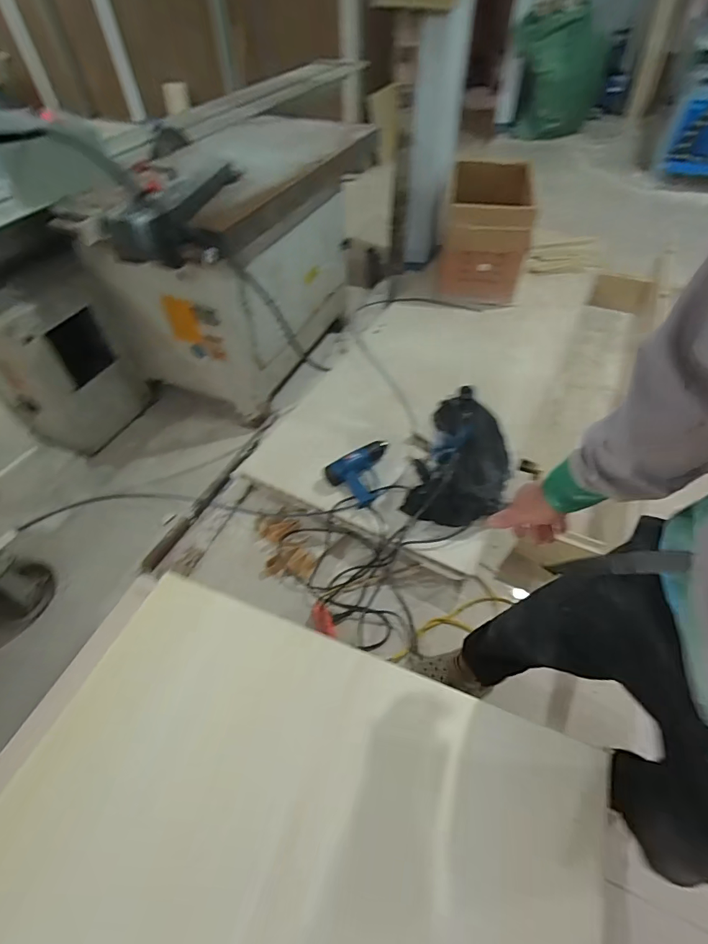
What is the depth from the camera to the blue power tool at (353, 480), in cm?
143.1
